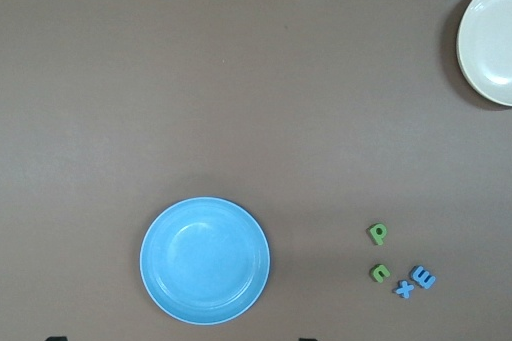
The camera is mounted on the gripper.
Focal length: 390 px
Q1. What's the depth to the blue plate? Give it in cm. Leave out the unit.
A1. 61.9

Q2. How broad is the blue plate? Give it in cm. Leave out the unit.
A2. 20.0

